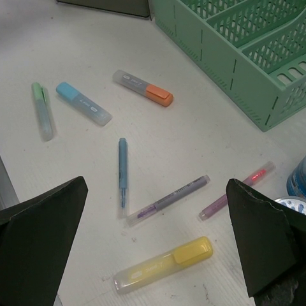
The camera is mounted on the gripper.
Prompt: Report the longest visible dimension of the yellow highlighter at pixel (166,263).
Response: 4.7 inches

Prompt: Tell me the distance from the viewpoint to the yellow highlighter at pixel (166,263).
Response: 11.1 inches

